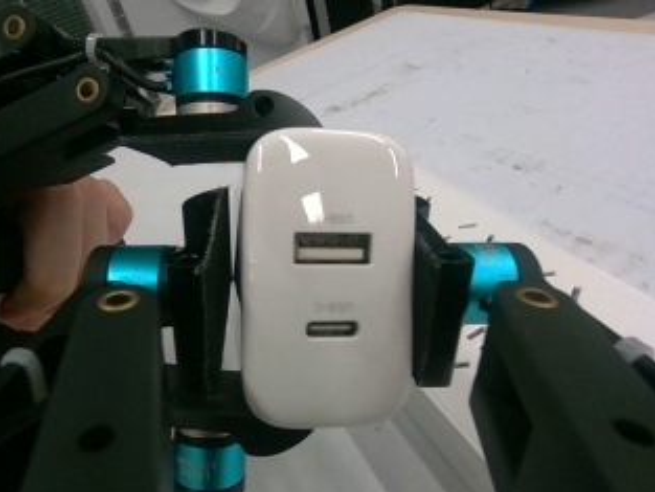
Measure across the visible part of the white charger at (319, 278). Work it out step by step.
Real span ≈ 3.2 cm
Opposite edges: (241, 276), (410, 281)
Apparent span = √((410 − 241)² + (281 − 276)²) = 169 px
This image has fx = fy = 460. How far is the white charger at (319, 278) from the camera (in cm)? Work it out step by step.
Distance = focal length × real span ÷ apparent span = 460 × 3.2 ÷ 169 = 8.7 cm
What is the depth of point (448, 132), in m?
0.335
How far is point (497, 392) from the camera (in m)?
0.070
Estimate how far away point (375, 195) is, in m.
0.084
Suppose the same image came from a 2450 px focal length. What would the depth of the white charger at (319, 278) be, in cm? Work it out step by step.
Distance = focal length × real span ÷ apparent span = 2450 × 3.2 ÷ 169 = 46.4 cm
